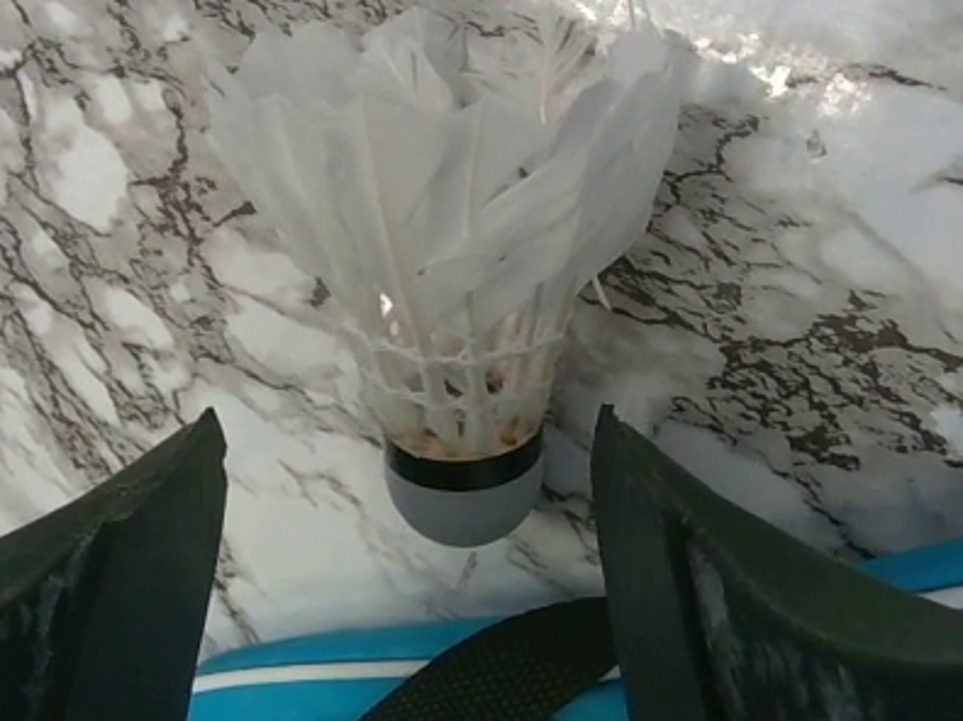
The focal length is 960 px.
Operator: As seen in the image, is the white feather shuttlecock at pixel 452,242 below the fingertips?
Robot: nope
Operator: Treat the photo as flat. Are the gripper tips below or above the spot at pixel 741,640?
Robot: above
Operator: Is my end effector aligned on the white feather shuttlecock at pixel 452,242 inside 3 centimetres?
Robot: nope
